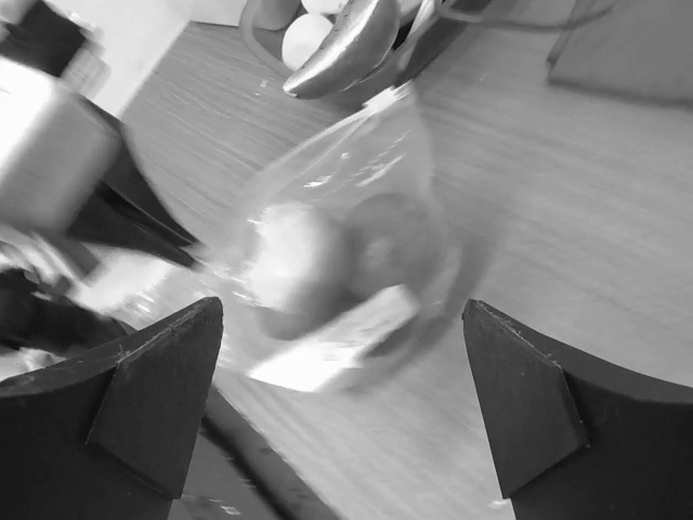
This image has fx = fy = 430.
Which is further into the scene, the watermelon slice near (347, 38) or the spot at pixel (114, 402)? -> The watermelon slice near (347, 38).
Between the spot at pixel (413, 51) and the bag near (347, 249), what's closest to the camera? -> The bag near (347, 249).
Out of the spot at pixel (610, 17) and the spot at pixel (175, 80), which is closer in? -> The spot at pixel (610, 17).
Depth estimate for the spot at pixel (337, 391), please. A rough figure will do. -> 0.40 meters.
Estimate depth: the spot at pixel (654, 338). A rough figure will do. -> 0.32 meters.
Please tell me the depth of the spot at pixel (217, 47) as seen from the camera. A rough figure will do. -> 0.65 meters.
